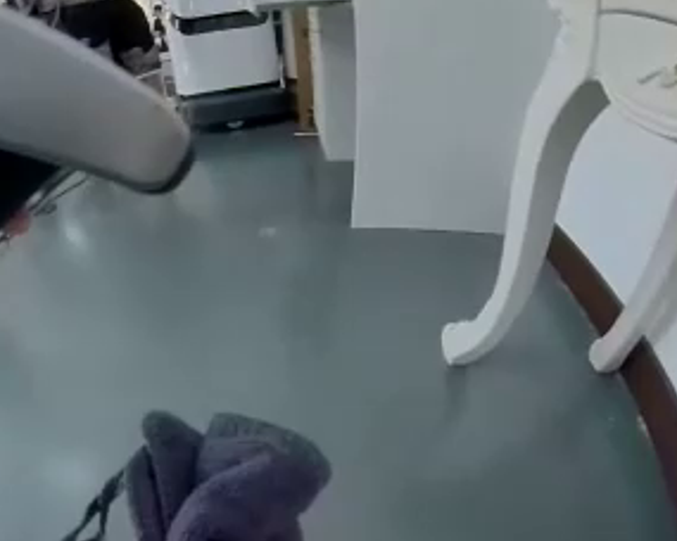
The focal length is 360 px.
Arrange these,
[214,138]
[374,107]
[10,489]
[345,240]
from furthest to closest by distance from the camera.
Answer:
[214,138], [345,240], [374,107], [10,489]

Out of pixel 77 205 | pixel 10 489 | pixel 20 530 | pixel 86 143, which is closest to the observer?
pixel 86 143

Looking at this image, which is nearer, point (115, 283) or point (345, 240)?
point (115, 283)

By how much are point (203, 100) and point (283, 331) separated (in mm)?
1813

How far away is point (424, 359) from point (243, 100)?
1.89 metres

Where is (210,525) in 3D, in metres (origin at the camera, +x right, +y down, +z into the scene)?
(-0.029, 0.067, 0.075)

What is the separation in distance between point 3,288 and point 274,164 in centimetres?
120.5

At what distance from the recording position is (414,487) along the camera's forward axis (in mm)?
543

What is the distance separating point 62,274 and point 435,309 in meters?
1.07

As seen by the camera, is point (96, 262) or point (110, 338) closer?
point (110, 338)

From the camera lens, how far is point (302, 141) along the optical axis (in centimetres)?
190.4

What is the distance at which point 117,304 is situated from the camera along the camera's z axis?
2.656ft

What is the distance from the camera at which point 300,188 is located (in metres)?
1.41

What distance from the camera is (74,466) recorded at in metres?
0.44

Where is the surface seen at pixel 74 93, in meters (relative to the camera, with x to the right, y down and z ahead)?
(-0.052, -0.044, 0.064)

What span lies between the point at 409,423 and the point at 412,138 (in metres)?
0.74

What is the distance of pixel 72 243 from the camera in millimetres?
1066

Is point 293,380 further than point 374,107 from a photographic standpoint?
No

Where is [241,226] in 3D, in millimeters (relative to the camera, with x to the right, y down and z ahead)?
(-300, -149, 1157)

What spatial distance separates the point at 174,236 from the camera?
1.10m

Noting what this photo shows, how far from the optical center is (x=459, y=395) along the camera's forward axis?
0.71m

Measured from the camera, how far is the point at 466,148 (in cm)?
107.7

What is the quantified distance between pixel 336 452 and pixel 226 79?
2.18m
